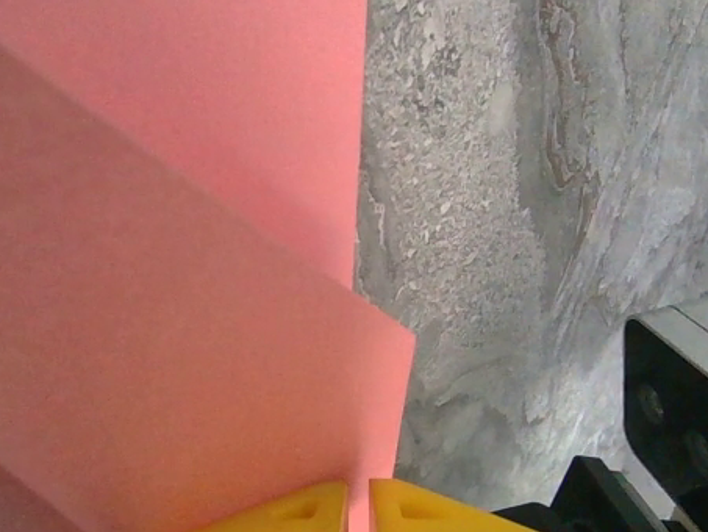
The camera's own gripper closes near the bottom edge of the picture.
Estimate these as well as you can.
Shift the hand to face the paper at (105, 251): how much over and up or down? Reply in plain English.
=> Needs 2.8 centimeters left and 4.6 centimeters up to point at the paper at (105, 251).
i need the depth for the paper at (105, 251)
Tell me briefly.
=> Roughly 6.7 centimeters.
